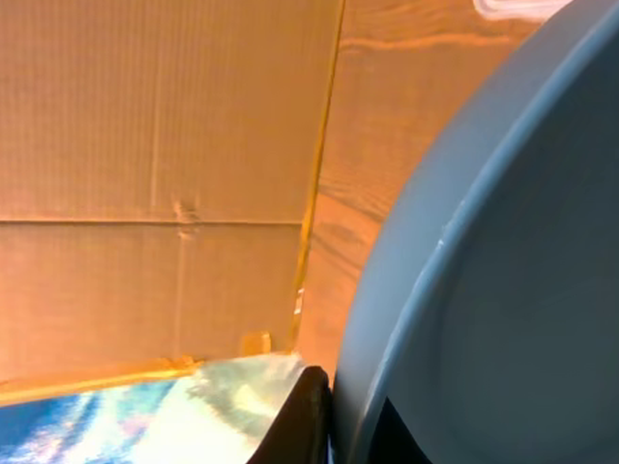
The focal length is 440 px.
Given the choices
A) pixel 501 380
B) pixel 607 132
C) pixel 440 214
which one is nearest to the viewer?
pixel 440 214

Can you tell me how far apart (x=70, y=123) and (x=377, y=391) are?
0.516 metres

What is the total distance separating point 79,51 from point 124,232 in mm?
203

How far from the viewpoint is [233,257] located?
2.037 ft

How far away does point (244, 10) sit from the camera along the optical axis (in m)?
0.530

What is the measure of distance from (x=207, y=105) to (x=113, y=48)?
0.113 m

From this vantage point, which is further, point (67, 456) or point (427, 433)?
point (67, 456)

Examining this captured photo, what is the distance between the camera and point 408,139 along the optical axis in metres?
0.456

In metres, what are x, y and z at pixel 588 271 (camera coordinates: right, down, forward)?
(0.076, 0.011, 0.114)

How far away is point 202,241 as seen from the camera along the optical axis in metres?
0.594

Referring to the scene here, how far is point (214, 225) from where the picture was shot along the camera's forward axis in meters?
0.594

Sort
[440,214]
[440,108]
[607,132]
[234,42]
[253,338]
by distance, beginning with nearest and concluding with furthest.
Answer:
[440,214] → [607,132] → [440,108] → [234,42] → [253,338]

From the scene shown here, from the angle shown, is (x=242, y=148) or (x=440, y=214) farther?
(x=242, y=148)

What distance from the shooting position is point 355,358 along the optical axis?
0.245 feet

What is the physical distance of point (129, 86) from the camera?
19.72 inches

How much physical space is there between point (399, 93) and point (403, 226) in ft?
1.405

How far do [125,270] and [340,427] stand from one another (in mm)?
540

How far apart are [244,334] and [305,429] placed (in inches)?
24.44

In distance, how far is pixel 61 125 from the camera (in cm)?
48.4

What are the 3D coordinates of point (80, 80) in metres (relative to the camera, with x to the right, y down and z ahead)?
(-0.240, -0.159, 0.479)

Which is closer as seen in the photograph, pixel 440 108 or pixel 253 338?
pixel 440 108

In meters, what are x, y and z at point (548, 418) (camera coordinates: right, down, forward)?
(0.072, 0.056, 0.127)

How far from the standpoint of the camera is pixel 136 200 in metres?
0.541
